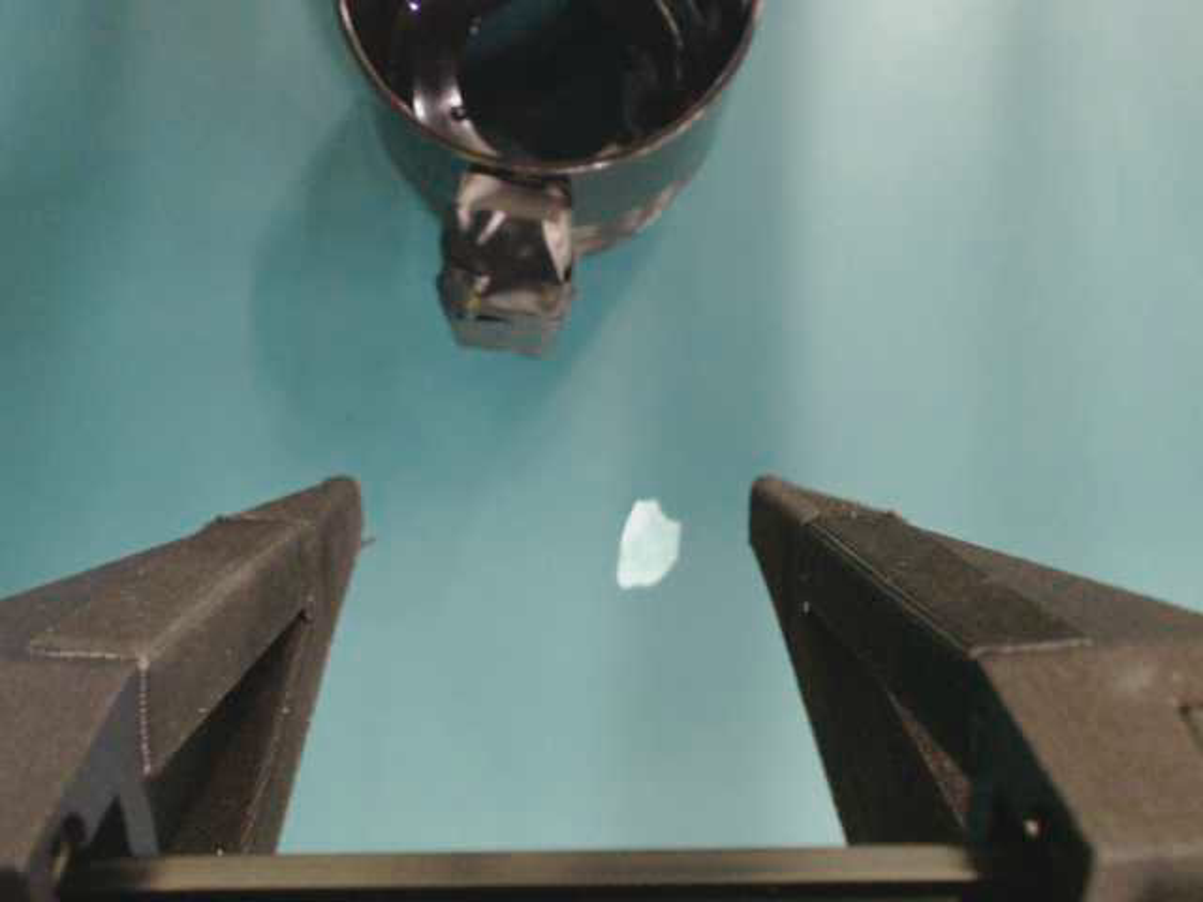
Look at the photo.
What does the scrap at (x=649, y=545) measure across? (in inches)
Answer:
0.5 inches.
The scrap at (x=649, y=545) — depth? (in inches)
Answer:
10.0 inches.
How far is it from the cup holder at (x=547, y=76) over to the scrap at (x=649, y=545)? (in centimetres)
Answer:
10.2 centimetres.
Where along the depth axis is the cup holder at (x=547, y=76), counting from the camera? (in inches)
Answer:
10.0 inches.
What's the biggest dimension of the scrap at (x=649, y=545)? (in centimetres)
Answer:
1.9 centimetres.
